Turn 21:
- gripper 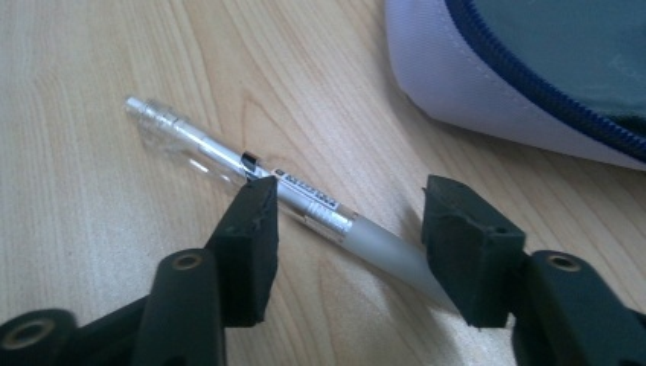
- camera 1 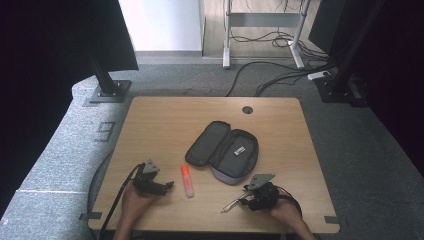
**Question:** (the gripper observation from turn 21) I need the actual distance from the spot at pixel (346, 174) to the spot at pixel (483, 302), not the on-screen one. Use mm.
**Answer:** 62mm

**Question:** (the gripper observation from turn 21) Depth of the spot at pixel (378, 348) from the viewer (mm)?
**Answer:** 97mm

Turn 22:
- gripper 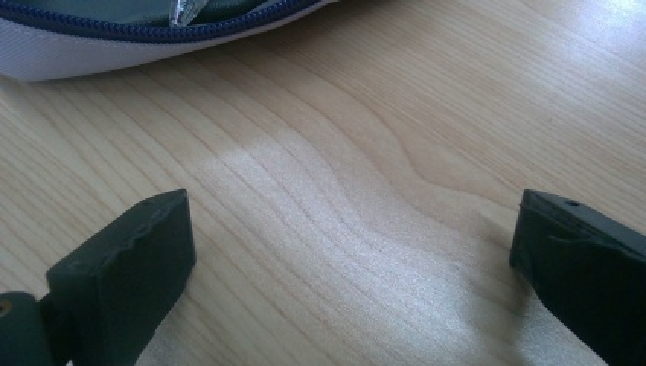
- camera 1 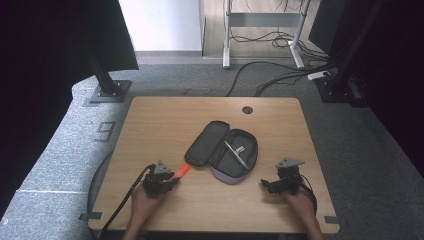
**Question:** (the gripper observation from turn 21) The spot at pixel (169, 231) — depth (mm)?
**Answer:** 110mm

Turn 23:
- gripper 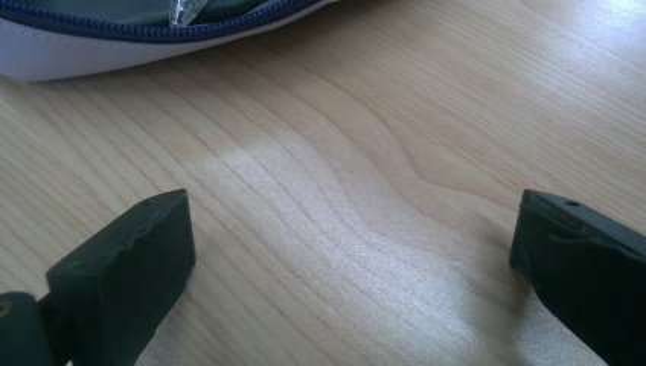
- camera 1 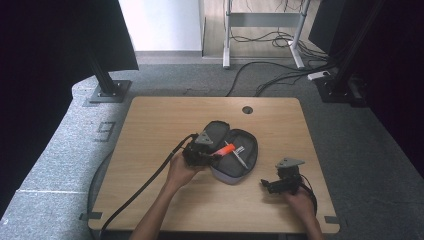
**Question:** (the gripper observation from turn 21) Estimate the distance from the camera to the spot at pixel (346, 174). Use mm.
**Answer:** 119mm

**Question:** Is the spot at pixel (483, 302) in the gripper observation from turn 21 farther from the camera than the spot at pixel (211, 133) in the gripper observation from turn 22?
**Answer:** No

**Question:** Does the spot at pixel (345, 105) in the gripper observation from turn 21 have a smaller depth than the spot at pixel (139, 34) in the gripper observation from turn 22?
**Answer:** No

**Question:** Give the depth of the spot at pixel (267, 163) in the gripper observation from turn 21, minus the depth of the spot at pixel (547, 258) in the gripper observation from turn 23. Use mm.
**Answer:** 45mm

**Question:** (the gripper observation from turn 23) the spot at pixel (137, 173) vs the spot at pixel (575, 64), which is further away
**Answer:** The spot at pixel (575, 64)

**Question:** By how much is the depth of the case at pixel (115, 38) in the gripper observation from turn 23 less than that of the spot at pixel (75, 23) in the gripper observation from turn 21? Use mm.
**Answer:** 51mm

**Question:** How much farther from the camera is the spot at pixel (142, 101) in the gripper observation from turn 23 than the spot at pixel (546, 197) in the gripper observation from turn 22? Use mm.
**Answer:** 47mm

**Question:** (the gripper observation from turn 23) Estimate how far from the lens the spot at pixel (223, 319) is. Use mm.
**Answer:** 89mm

